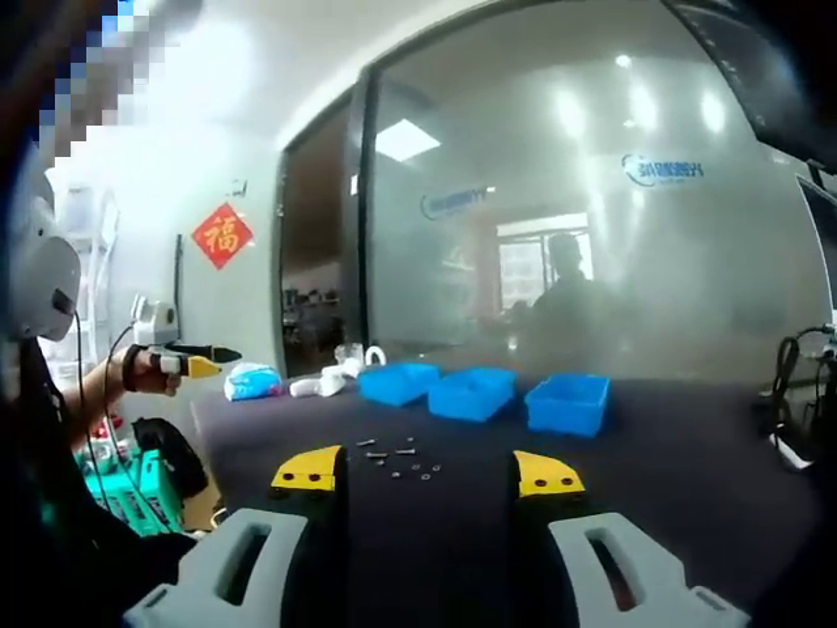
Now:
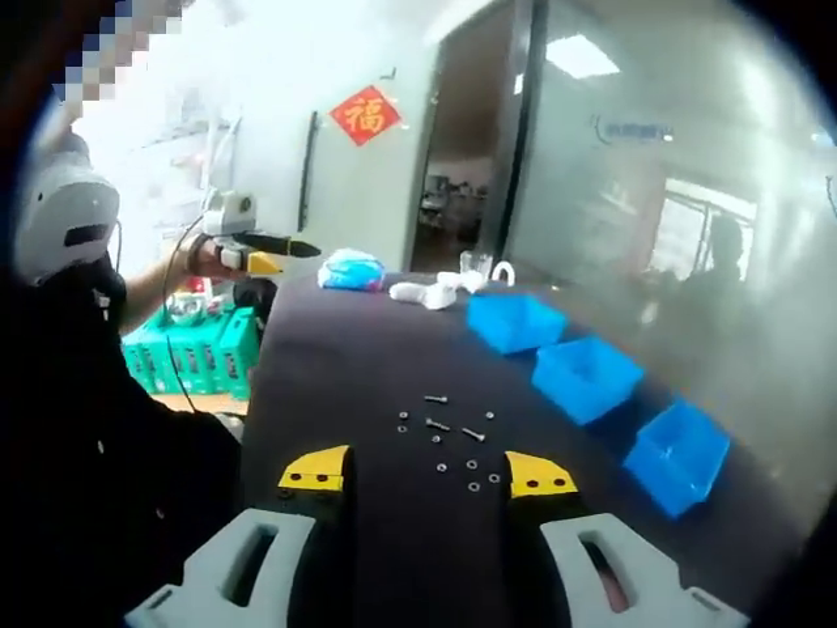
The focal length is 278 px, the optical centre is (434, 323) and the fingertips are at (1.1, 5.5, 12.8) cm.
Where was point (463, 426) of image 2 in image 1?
[396, 450]
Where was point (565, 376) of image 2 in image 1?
[457, 394]
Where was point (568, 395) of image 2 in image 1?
[464, 407]
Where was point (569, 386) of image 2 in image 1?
[463, 400]
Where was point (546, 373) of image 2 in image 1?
[439, 401]
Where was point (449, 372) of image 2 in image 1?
[364, 428]
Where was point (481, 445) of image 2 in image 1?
[416, 455]
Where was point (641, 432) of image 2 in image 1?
[528, 397]
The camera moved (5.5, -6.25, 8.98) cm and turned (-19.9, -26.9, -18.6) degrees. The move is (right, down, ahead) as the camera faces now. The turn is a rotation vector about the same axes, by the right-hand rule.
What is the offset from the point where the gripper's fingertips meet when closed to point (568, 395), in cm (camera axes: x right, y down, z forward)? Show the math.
Match in image 1: (464, 407)
Lens distortion: too large to triangulate
Depth ≈ 31.5 cm
Right of the camera ≈ 17.0 cm
Down from the camera ≈ 9.2 cm
From the fingertips = (right, down, depth) - fingertips = (17.0, 9.2, 31.5) - (1.1, 5.5, 12.8) = (15.9, 3.7, 18.7) cm
Between the fingers? no
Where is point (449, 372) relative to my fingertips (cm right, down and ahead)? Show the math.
Match in image 1: (364, 428)
Lens distortion: too large to triangulate
Depth ≈ 36.9 cm
Right of the camera = (x - centre x) · depth / focal length = (449 - 434) · 36.9 / 278 = 2.0 cm
Down from the camera = (y - centre y) · depth / focal length = (372 - 323) · 36.9 / 278 = 6.5 cm
From the fingertips = (right, down, depth) - fingertips = (2.0, 6.5, 36.9) - (1.1, 5.5, 12.8) = (0.9, 1.0, 24.1) cm
Between the fingers? no
